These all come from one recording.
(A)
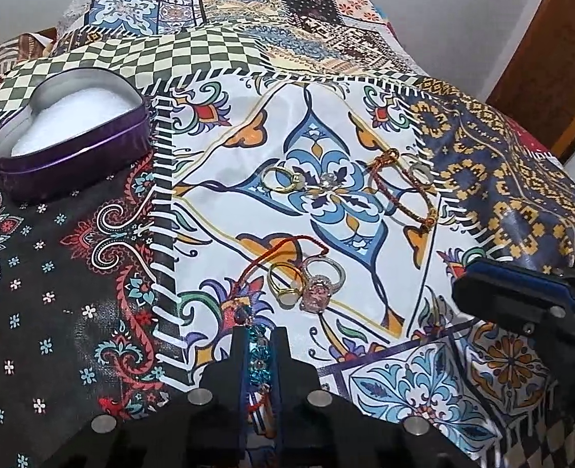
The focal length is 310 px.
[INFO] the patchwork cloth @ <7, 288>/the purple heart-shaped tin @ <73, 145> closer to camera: The patchwork cloth
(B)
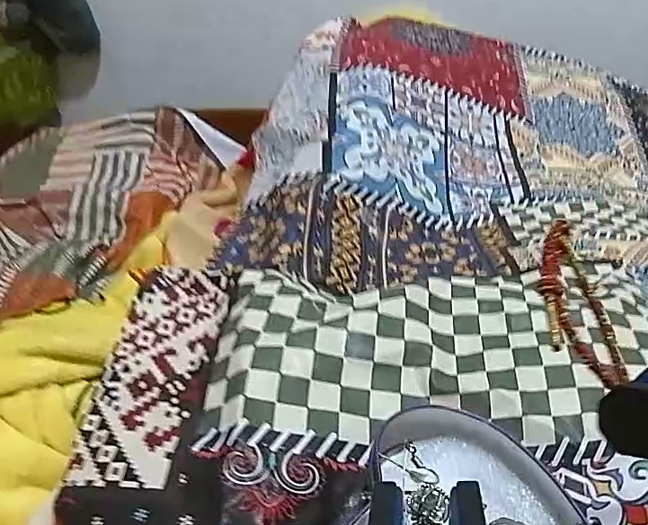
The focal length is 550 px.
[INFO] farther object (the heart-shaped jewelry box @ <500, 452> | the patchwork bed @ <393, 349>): The patchwork bed
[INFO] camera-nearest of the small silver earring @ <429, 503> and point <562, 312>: The small silver earring @ <429, 503>
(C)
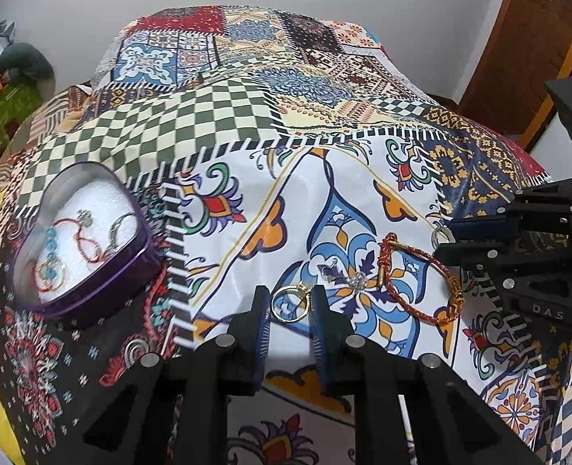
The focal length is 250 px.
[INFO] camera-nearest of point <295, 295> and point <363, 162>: Point <295, 295>
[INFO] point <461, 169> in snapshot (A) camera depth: 228 millimetres
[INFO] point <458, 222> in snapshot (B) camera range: 506 millimetres
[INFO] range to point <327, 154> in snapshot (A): 203 millimetres
